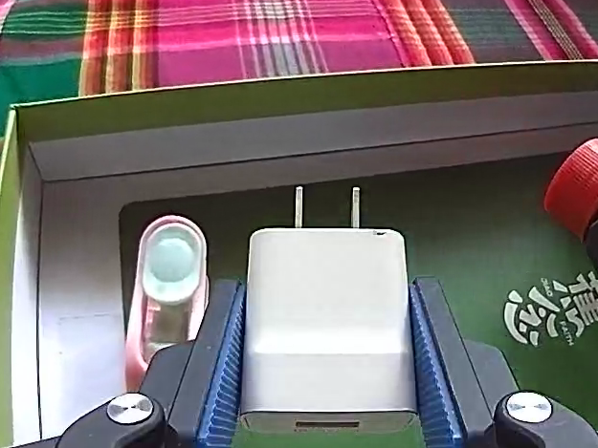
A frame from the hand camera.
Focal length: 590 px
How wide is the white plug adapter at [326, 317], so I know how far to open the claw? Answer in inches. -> 1.2 in
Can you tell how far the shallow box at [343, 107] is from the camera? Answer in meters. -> 0.179 m
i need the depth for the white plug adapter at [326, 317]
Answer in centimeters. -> 10.4 cm
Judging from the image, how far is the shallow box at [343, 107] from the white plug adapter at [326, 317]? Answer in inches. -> 3.4 in
